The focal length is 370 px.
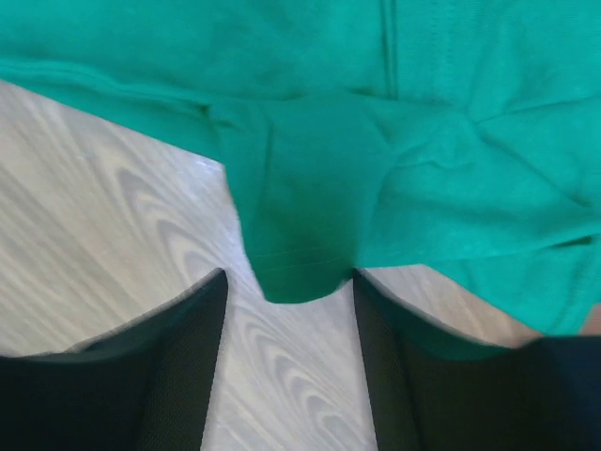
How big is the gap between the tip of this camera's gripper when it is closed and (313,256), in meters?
0.015

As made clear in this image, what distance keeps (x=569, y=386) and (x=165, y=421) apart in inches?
3.21

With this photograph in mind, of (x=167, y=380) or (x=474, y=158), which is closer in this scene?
(x=167, y=380)

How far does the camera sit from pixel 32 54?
14.1 centimetres

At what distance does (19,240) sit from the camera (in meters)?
0.182

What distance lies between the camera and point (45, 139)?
161 millimetres

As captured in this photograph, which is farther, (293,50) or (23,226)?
(23,226)

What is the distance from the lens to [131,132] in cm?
16.2

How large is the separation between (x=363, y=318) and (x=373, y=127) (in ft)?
0.243

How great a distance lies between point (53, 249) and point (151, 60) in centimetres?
11.0

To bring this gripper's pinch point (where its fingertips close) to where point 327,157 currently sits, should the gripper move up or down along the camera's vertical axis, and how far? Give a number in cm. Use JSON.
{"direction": "up", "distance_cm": 4.7}

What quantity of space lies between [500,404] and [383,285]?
162 mm

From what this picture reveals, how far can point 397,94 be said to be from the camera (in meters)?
0.153

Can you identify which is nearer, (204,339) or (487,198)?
(204,339)

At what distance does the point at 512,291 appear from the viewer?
0.193 m

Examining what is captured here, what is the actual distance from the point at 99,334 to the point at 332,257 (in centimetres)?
15.0

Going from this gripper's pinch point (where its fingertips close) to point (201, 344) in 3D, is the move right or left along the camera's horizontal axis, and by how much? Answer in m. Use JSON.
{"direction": "left", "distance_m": 0.025}

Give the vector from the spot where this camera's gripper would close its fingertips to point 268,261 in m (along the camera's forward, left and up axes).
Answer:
(0.007, 0.009, 0.005)

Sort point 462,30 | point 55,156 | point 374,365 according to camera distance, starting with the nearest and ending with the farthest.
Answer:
point 374,365 → point 462,30 → point 55,156

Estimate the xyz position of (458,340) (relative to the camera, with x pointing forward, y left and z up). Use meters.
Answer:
(0.078, -0.033, -0.024)

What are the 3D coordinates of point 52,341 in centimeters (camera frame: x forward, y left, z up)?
(21.2, 14.6, -6.6)

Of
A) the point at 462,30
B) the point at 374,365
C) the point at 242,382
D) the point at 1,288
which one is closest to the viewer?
the point at 374,365

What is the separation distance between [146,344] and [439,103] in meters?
0.141

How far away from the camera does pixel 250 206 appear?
0.153 metres

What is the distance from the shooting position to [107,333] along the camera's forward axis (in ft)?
0.691

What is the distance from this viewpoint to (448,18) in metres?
0.141

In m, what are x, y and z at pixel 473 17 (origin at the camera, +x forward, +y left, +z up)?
(0.141, -0.066, 0.082)
